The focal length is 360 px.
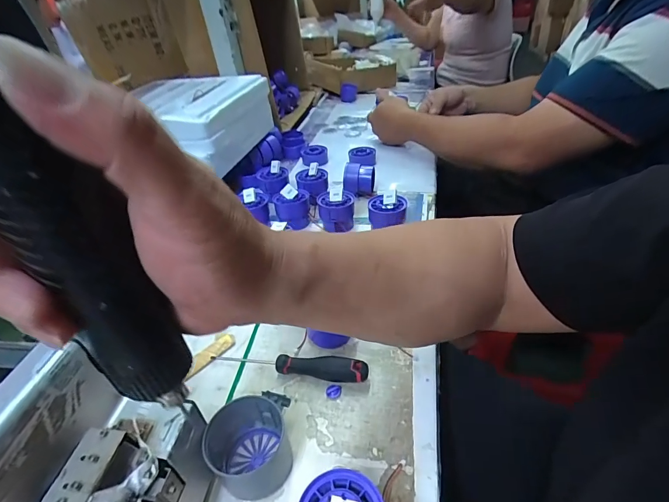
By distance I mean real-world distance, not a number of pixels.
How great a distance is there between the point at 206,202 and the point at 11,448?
18.3 centimetres

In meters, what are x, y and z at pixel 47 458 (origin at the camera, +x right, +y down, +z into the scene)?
(-0.166, 0.120, 0.210)

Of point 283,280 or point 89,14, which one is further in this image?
point 89,14

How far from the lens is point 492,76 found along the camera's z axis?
5.223ft

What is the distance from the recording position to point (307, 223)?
0.59m

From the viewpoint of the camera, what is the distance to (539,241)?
265 millimetres

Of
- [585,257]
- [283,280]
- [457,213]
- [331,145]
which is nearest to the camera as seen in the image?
[283,280]

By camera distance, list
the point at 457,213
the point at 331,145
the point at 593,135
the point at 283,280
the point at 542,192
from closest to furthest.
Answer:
the point at 283,280
the point at 593,135
the point at 542,192
the point at 457,213
the point at 331,145

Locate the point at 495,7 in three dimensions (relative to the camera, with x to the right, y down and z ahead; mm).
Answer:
(757, -1140, 1720)

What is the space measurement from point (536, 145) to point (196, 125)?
1.757 feet

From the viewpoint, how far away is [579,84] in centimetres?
54.9

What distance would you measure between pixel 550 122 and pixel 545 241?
401 mm

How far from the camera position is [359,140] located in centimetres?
88.6

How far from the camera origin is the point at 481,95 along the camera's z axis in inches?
33.76

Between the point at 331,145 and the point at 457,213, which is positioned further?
the point at 331,145

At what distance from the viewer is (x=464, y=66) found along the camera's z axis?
154.4cm

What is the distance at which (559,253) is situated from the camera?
0.25 metres

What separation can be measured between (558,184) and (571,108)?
197mm

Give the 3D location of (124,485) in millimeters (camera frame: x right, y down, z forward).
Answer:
(-122, 137, 211)

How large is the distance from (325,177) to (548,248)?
41.8cm

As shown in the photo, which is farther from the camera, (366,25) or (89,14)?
(366,25)

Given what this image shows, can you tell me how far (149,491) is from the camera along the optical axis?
22.2 centimetres

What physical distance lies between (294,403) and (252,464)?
0.204 ft
